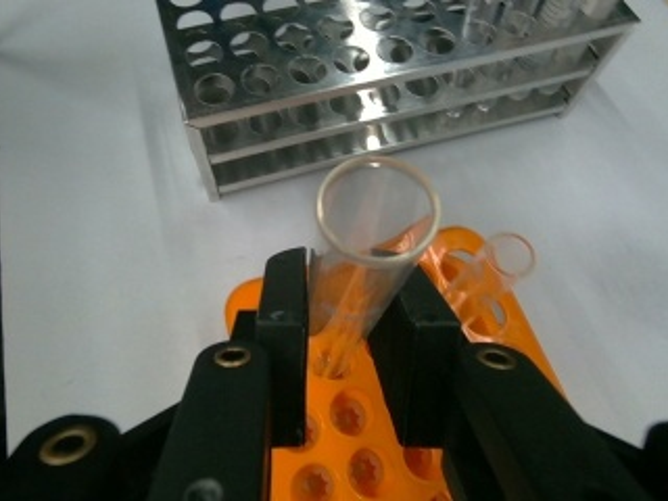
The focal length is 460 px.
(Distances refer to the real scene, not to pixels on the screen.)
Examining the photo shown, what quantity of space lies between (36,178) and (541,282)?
0.310 m

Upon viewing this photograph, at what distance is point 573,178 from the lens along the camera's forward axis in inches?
11.75

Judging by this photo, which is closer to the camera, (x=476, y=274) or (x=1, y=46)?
(x=476, y=274)

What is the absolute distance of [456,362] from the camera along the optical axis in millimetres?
73

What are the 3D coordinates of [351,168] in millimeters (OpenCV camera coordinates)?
(2, -12, 68)

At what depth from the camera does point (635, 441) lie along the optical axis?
233 millimetres

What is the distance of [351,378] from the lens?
187 millimetres

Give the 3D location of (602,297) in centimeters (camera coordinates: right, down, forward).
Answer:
(14.8, 2.6, 26.5)

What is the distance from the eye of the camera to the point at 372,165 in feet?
0.225

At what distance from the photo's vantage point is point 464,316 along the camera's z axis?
0.202 m

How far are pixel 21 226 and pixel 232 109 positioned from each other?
154 mm

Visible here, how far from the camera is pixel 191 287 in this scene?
0.814 ft

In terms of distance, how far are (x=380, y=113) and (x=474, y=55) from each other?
2.13 inches

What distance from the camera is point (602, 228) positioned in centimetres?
28.4

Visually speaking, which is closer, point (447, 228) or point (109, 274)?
point (447, 228)

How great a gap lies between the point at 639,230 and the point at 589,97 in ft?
0.341

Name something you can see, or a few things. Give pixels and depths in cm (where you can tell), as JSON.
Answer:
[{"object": "orange rack", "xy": [341, 416], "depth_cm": 18.3}, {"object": "steel rack", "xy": [299, 115]}, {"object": "clear test tube", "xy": [370, 245]}]

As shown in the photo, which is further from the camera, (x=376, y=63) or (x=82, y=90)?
(x=82, y=90)
